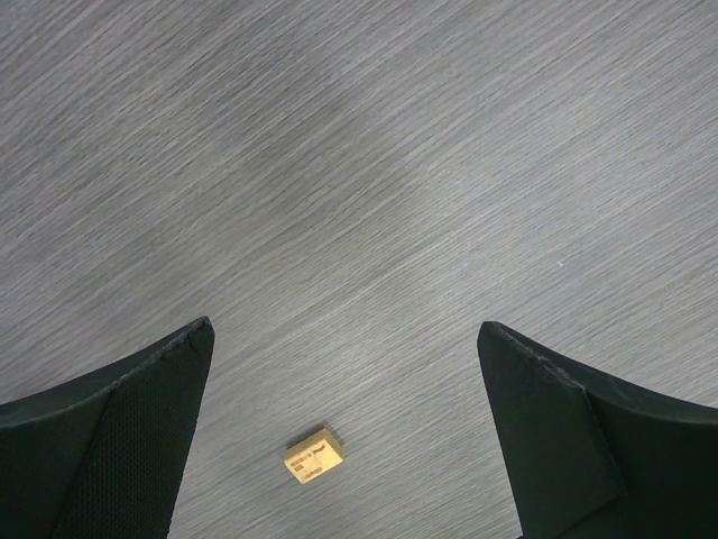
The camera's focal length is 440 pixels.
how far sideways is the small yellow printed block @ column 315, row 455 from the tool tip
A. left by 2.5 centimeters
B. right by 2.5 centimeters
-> A
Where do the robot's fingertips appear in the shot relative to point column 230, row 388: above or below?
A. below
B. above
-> B
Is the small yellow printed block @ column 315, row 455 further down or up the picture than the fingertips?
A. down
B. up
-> A
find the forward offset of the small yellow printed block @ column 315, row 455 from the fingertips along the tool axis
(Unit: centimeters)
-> 0.8 centimeters.
